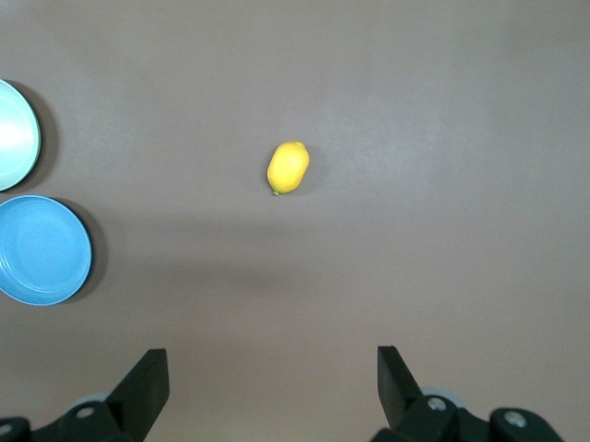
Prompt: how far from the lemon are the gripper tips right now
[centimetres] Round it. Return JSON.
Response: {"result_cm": 40}

